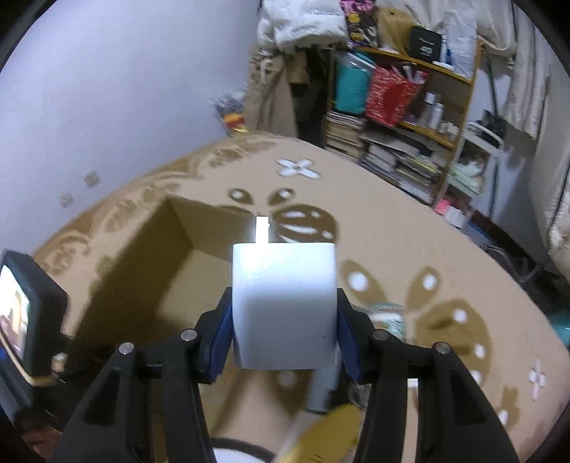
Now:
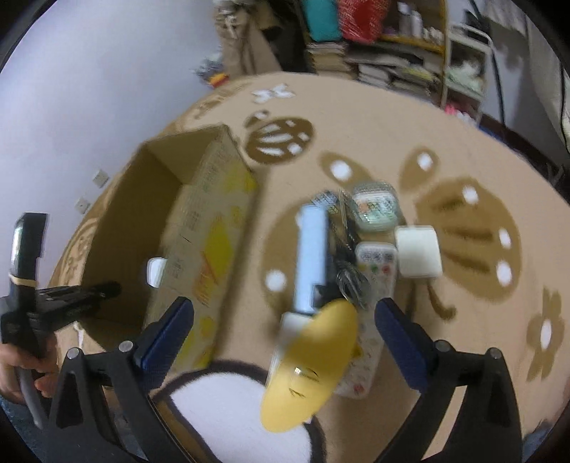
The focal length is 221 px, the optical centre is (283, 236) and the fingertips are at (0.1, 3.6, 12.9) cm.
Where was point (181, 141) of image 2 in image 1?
[207, 211]
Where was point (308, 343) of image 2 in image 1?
[317, 435]
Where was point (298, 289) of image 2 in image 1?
[312, 392]
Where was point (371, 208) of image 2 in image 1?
[383, 328]
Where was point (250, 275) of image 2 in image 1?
[263, 370]
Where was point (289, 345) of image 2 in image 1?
[300, 435]
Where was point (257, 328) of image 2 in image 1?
[265, 416]
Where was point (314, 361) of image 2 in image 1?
[320, 449]
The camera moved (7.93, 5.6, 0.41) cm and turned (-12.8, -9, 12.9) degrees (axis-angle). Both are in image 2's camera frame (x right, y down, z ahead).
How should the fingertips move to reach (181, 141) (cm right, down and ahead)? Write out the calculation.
In image 1: (207, 211)
Lens distortion: too large to triangulate
Estimated depth ≈ 23.1 cm
Right of the camera ≈ -12.6 cm
Down from the camera ≈ -11.7 cm
From the fingertips = (right, down, depth) − fingertips = (-12.6, -11.7, 23.1) − (0.1, 3.6, 12.9) = (-12.7, -15.3, 10.2) cm
Between the fingers? no
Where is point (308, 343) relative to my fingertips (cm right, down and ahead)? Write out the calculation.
In image 1: (317, 435)
Lens distortion: too large to triangulate
Estimated depth ≈ 17.5 cm
Right of the camera ≈ 2.1 cm
Down from the camera ≈ 9.2 cm
From the fingertips = (right, down, depth) − fingertips = (2.1, 9.2, 17.5) − (0.1, 3.6, 12.9) = (2.0, 5.6, 4.6) cm
Between the fingers? no
